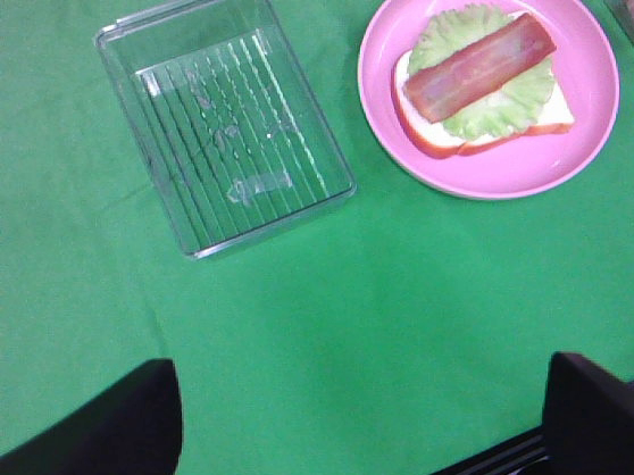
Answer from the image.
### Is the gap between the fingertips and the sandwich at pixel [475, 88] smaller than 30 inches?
Yes.

